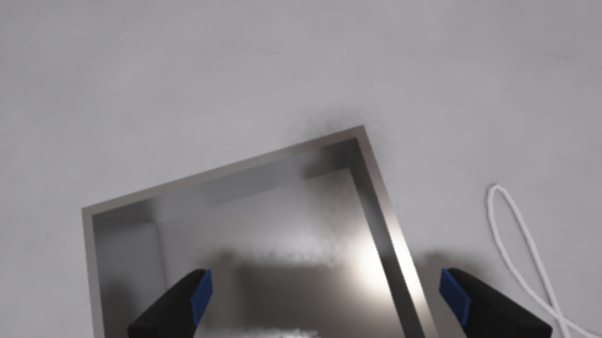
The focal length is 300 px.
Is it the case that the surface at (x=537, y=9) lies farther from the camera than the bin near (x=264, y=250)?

Yes

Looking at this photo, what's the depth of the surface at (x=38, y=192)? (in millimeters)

Approx. 202 mm

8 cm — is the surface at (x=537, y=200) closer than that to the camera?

No

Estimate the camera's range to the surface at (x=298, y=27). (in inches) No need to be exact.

Approx. 9 in

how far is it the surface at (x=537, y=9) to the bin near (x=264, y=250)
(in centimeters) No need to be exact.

Approx. 23 cm

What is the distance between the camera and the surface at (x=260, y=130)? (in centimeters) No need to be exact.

Approx. 20 cm

